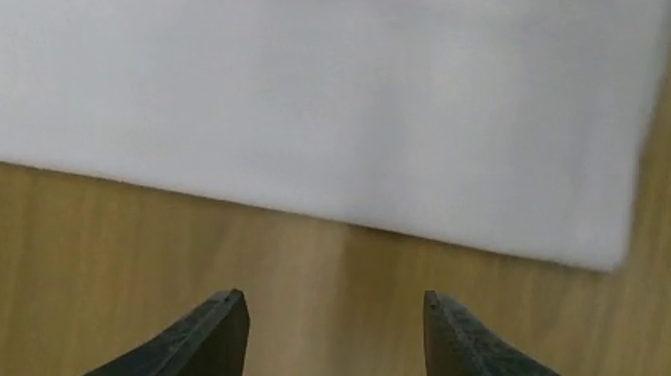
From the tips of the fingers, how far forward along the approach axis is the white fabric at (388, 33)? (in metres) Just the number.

0.130

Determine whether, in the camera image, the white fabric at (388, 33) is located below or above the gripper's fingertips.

above

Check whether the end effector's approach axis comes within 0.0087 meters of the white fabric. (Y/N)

N

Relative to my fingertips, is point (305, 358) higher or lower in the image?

lower

